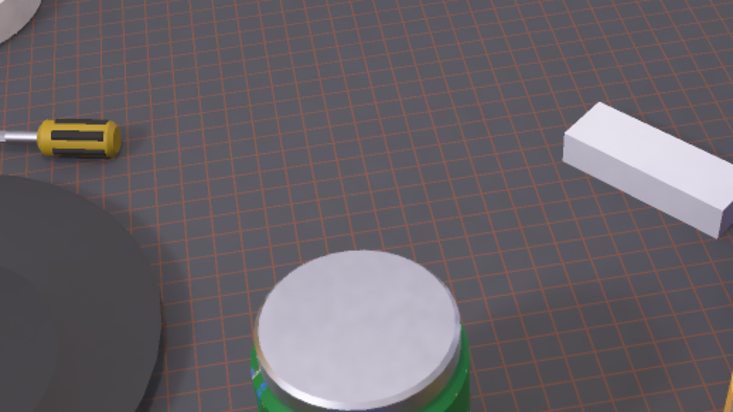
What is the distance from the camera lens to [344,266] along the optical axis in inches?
20.84

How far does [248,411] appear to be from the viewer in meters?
0.63

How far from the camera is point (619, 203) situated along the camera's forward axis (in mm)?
719

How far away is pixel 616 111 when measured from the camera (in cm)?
74.1

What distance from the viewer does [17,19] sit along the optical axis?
858mm

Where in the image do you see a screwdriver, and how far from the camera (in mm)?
(68, 138), 758 mm

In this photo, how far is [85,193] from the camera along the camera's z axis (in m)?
0.75

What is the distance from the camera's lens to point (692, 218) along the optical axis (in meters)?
0.70
